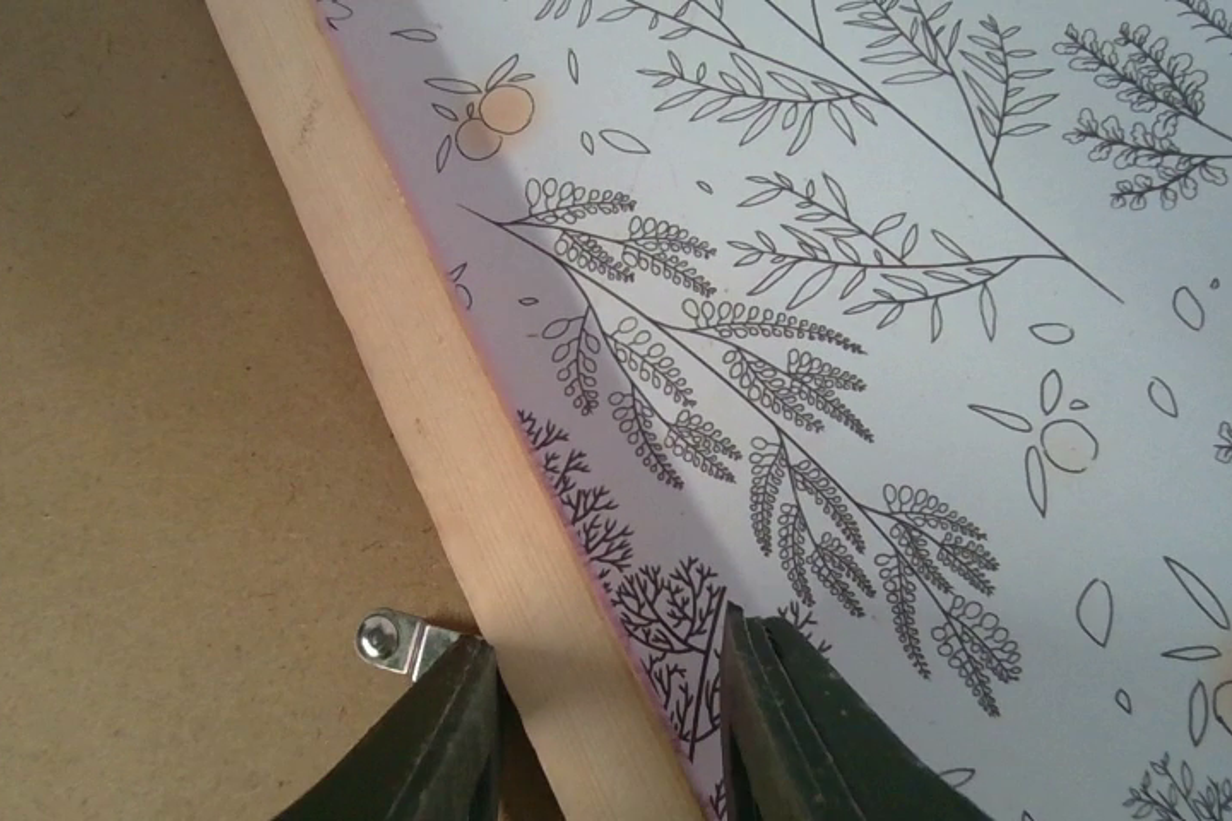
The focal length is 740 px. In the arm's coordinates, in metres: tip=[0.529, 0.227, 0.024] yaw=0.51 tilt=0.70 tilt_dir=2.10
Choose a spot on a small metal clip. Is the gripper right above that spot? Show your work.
Small metal clip: pixel (401, 642)
Where the gripper would land: (608, 678)
Gap right in the image ≈ -0.028 m
Gap up in the image ≈ 0.004 m
Image right, in the arm's axes = (cos(yaw), sin(yaw)) = (cos(0.51), sin(0.51)) = (0.873, 0.488)
Image up, in the arm's axes = (-sin(yaw), cos(yaw)) = (-0.488, 0.873)
Move = gap right × image right + gap up × image up = -0.028 × (0.873, 0.488) + 0.004 × (-0.488, 0.873) = (-0.026, -0.010) m
Target = tip + move = (0.529, 0.227) + (-0.026, -0.010) = (0.503, 0.217) m
Distance to move = √((-0.026)² + (-0.010)²) = 0.028 m
Lined up (within 0.02 m)? 0.028 ≥ 0.02, so no
